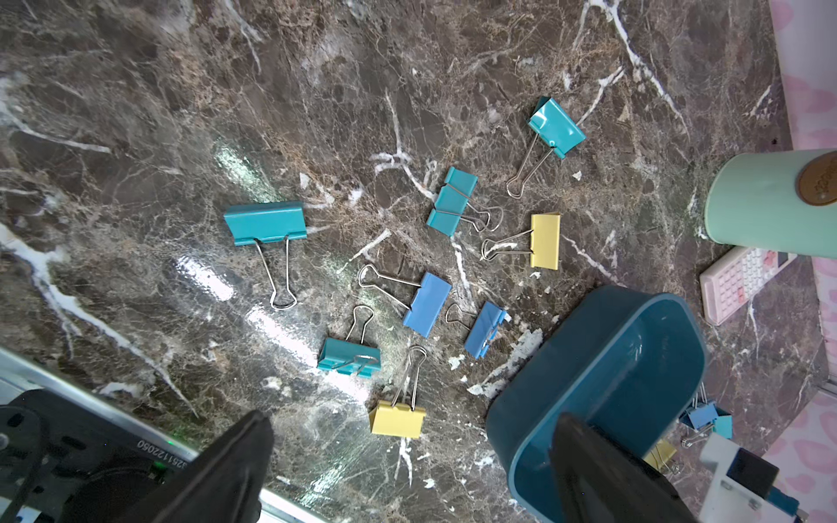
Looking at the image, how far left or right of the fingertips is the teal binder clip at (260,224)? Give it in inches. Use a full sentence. For the fingers to line up with the teal binder clip at (260,224), the hand should shift 4.2 inches left.
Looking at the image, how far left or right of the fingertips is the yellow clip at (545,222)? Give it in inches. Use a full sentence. For the fingers to line up with the yellow clip at (545,222), the hand should shift 5.1 inches right.
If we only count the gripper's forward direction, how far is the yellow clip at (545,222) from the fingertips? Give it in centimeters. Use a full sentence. The axial distance from the jaws to the yellow clip at (545,222) is 20.3 centimeters.
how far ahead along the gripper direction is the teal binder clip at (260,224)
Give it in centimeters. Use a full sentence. The remaining forward travel before the fingers are even with the teal binder clip at (260,224) is 13.6 centimeters.
